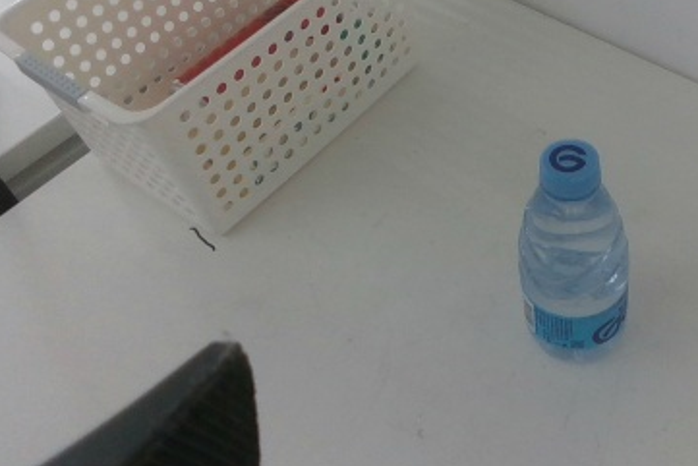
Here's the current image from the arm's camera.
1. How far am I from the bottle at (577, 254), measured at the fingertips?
about 361 mm
